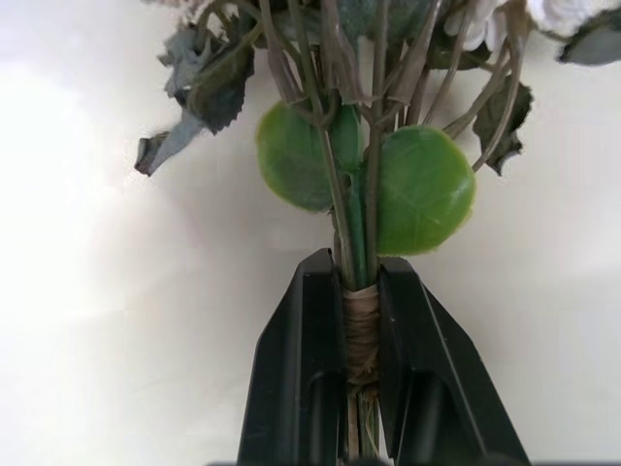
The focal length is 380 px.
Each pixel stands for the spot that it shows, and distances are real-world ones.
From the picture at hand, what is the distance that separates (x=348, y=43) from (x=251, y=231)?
0.06 m

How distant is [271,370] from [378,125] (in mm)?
51

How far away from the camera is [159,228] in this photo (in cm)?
12.1

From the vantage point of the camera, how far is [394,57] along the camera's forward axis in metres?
0.08

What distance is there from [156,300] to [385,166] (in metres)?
0.08

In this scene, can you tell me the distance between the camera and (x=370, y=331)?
80 millimetres

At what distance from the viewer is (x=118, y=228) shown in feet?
0.40

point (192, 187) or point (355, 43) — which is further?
point (192, 187)

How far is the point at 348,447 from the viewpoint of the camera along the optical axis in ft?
0.26

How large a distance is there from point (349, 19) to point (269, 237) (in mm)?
63

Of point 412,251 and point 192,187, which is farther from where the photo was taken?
point 192,187

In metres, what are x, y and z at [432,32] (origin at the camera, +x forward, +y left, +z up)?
(0.083, -0.027, 0.045)

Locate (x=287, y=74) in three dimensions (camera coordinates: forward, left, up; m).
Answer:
(0.082, 0.005, 0.035)

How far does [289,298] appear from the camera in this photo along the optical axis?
7.6 cm

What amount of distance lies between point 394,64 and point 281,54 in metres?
0.02

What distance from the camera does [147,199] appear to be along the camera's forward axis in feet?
0.40

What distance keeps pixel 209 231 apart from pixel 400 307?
68 mm

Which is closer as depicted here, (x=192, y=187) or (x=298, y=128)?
(x=298, y=128)

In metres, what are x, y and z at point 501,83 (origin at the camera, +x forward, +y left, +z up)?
(0.095, -0.048, 0.038)

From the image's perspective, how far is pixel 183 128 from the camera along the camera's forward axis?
0.11m

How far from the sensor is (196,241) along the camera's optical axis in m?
0.12
